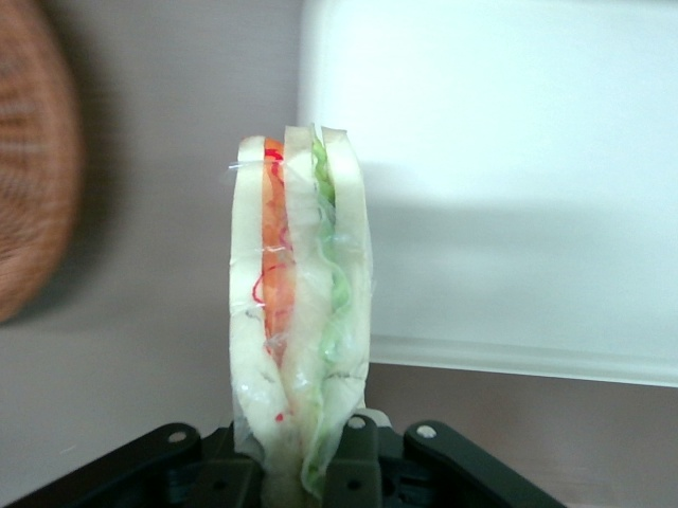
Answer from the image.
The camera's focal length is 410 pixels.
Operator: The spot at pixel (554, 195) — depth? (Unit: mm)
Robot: 288 mm
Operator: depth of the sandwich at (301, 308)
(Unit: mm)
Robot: 111 mm
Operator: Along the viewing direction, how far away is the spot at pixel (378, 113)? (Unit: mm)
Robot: 275 mm
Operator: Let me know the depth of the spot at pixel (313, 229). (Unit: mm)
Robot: 118 mm
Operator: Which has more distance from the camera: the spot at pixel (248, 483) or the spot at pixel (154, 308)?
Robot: the spot at pixel (154, 308)
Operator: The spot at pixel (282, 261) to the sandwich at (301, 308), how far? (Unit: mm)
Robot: 14 mm
